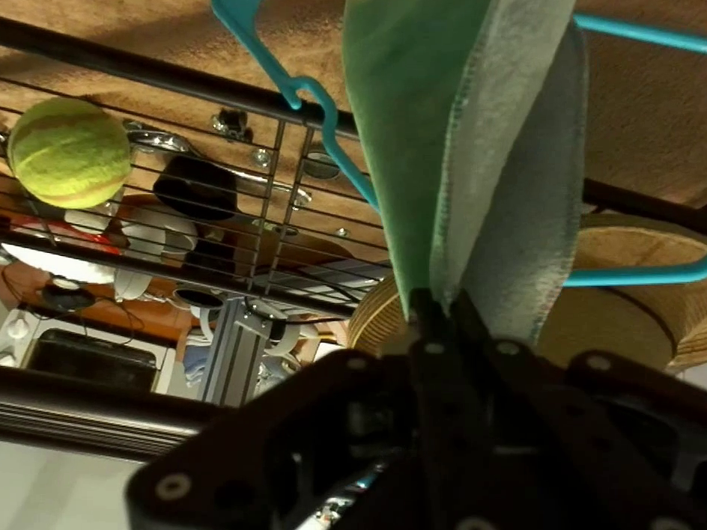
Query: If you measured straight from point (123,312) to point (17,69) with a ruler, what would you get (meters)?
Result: 0.774 m
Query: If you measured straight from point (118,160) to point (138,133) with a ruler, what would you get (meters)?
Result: 0.268 m
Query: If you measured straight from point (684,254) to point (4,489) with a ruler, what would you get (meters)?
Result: 2.463 m
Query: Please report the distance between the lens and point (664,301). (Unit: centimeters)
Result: 39.6 cm
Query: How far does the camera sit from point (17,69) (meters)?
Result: 0.487 m
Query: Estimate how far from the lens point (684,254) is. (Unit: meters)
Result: 0.364 m
